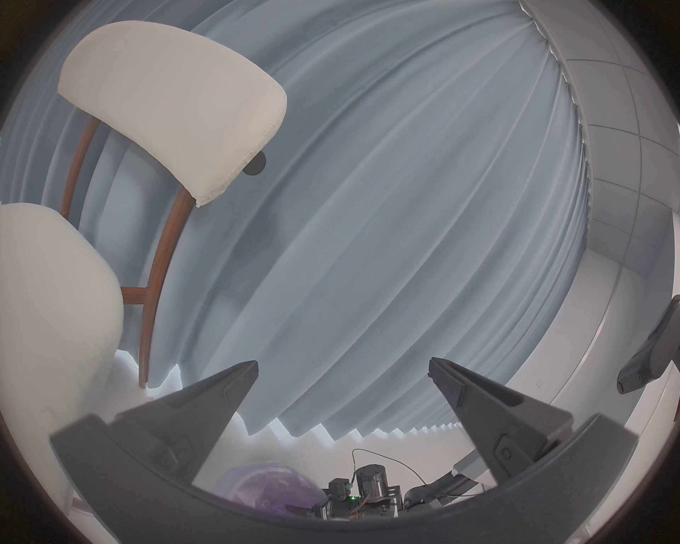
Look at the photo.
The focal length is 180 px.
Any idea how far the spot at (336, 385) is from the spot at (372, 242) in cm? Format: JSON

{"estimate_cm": 41.2}

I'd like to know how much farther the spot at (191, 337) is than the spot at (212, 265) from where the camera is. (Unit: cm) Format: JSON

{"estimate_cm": 7.7}

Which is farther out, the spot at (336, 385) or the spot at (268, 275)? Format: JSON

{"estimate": "spot at (336, 385)"}

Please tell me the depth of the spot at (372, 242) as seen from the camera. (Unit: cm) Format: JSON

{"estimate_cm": 37.6}

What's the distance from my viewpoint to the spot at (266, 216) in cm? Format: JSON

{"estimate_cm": 33.0}

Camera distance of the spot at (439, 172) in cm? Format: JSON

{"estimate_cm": 34.2}

